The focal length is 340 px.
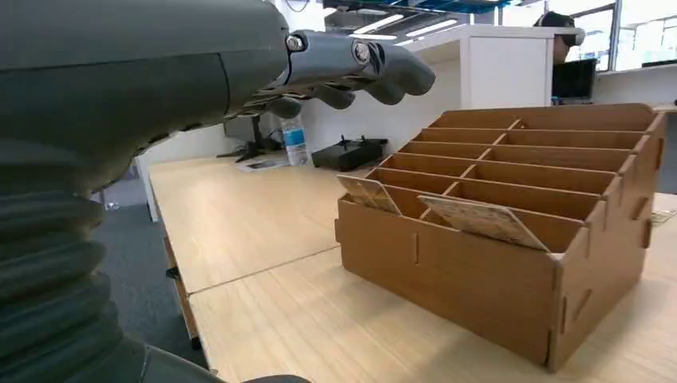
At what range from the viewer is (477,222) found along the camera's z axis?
0.203 m

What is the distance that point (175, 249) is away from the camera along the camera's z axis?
0.431 metres

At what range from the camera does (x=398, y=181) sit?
337 mm

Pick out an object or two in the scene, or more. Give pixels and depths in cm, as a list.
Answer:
- card [488, 221]: 19.4 cm

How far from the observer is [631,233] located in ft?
0.810

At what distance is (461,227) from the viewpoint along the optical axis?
22.2 cm
